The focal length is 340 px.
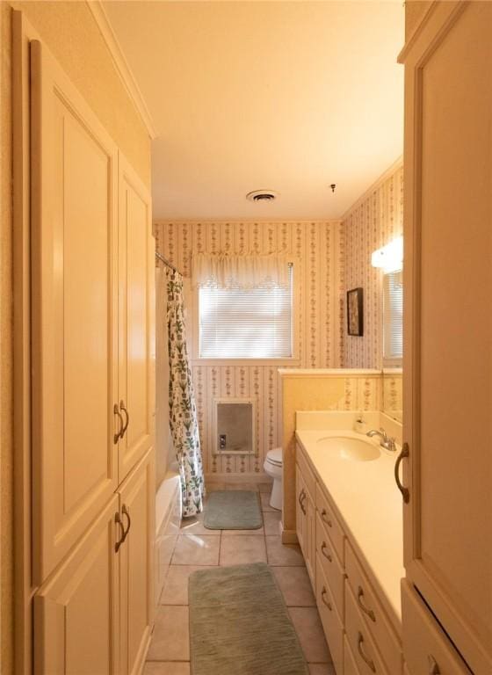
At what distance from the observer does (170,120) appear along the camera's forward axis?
1.71 meters

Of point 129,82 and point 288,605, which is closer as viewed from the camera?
point 129,82

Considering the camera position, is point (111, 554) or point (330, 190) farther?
point (330, 190)

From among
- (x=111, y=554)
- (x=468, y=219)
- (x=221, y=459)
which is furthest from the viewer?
(x=221, y=459)

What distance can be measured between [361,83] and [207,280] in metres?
2.06

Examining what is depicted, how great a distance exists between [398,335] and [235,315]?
5.40 ft

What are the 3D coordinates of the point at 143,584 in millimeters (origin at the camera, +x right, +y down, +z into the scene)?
(-445, 1074, 1466)

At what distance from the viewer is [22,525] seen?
2.26 feet

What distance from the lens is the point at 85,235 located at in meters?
0.92

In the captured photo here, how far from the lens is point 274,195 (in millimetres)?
2658

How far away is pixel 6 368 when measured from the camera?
2.19 ft

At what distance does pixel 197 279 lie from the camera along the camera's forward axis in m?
3.24

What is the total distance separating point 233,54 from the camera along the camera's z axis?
131 cm

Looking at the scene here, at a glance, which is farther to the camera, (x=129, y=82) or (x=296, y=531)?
(x=296, y=531)

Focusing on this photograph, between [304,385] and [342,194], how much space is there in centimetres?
154

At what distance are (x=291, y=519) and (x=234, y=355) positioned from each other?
1.52 m

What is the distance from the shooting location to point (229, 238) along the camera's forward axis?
327cm

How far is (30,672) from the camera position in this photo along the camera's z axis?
71cm

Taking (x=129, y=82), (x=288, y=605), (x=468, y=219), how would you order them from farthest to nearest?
(x=288, y=605)
(x=129, y=82)
(x=468, y=219)

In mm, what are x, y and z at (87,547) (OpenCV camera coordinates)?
(-443, 585, 943)

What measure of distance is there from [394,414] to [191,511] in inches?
66.6

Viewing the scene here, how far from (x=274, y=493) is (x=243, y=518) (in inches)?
13.6

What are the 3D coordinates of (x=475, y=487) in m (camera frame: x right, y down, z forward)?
(0.35, 0.23, 0.51)
